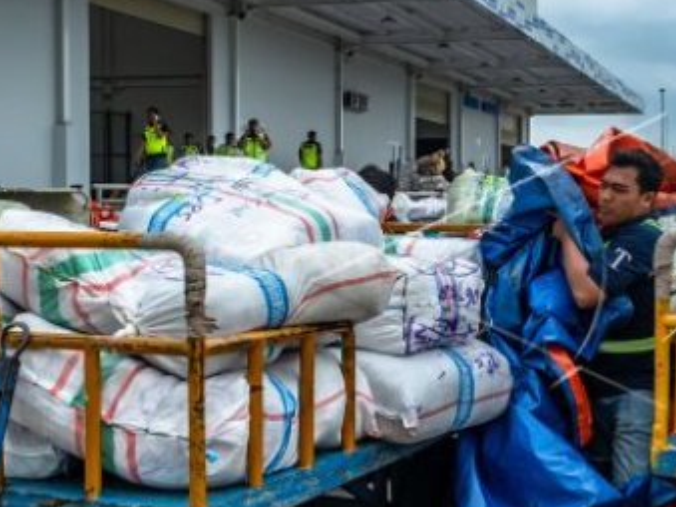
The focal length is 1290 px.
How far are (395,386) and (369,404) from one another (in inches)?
5.2

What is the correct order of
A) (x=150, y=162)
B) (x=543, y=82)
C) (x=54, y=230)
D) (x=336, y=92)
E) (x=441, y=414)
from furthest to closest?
(x=543, y=82) → (x=336, y=92) → (x=150, y=162) → (x=441, y=414) → (x=54, y=230)

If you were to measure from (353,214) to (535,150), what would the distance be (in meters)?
1.07

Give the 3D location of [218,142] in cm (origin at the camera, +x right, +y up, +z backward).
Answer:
(-211, 197, -2349)

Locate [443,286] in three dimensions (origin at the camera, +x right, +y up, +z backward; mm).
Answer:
(372, -116, -4533)

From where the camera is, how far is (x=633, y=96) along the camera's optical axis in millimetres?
41782

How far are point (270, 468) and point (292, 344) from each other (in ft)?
1.22

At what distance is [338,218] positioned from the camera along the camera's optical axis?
13.9 ft

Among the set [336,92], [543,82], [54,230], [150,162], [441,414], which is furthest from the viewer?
[543,82]

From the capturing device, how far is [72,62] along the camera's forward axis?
1920 centimetres

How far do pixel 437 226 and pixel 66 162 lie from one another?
13.9 m

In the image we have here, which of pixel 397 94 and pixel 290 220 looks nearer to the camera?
pixel 290 220

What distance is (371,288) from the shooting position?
148 inches

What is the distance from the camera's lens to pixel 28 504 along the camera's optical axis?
3.37 metres

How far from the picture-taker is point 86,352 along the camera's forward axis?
3.28 meters

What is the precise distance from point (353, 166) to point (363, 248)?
26.7 meters

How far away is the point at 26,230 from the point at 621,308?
2179mm

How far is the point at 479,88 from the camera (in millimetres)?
39875

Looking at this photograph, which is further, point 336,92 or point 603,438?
point 336,92

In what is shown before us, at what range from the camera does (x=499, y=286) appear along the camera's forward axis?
4.93 m

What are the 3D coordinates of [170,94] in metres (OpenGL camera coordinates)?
(-3.39, 3.24, -27.05)

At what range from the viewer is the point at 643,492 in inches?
177
